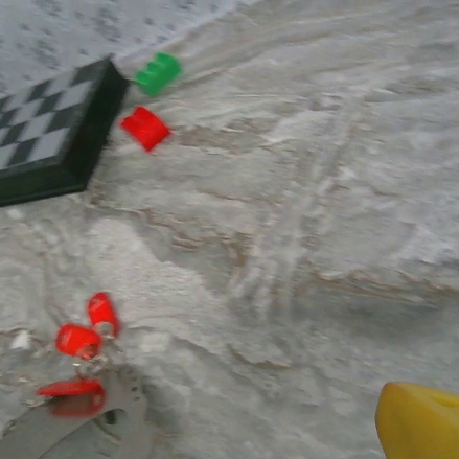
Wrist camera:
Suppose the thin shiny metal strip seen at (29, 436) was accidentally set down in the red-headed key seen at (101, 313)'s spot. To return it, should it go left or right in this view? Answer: left
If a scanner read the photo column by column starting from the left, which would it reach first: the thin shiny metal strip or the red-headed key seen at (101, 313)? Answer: the thin shiny metal strip
